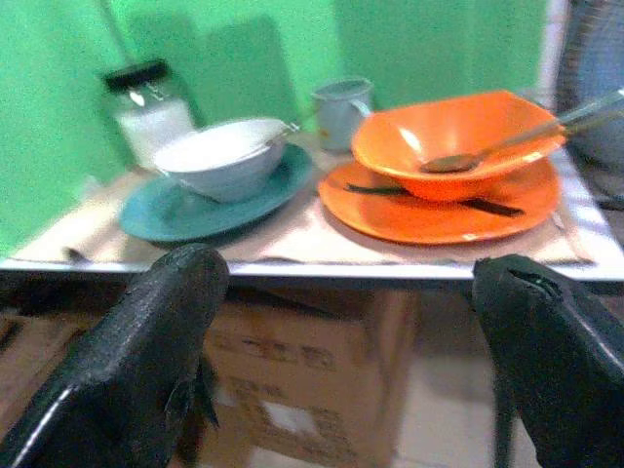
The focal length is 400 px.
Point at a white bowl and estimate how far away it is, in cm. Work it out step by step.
Pixel: (232, 175)
Opposite edges: (170, 175), (283, 150)
Size in the image = sqrt((283 - 170)^2 + (175 - 150)^2) = 116 px
Real size: about 12.1 cm
Distance = focal length * real size / size in the image = 400 * 12.1 / 116 = 41.7 cm
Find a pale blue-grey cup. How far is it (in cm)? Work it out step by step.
Pixel: (343, 101)
Opposite edges: (318, 119), (371, 110)
Size in the image = sqrt((371 - 318)^2 + (119 - 110)^2) = 54 px
Real size: about 6.8 cm
Distance = focal length * real size / size in the image = 400 * 6.8 / 54 = 50.4 cm
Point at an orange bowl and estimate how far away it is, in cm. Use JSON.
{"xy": [395, 140], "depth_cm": 43.4}
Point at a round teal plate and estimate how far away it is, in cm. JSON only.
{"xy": [161, 212], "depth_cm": 46.7}
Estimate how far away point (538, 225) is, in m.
0.328
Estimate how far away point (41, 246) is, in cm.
49.5
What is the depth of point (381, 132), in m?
0.431
